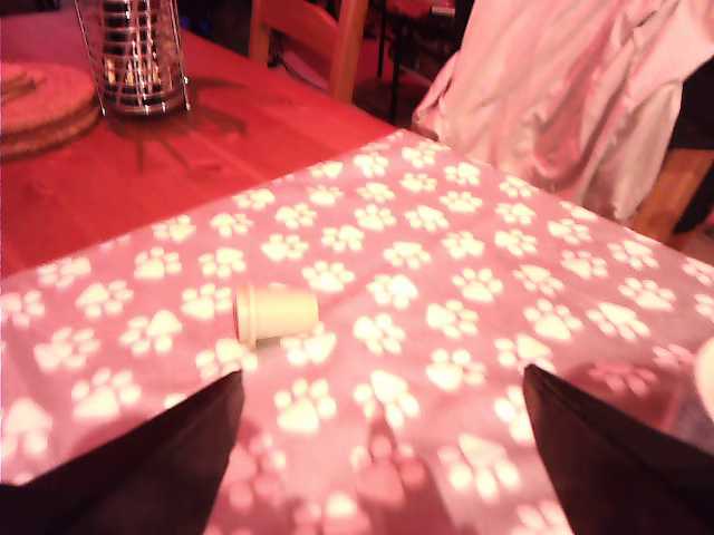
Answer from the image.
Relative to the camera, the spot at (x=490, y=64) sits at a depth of 59.4 cm.
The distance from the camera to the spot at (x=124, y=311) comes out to 29.8 cm.
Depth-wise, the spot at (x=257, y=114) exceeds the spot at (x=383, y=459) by 31.5 cm.
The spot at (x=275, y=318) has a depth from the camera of 27.1 cm.
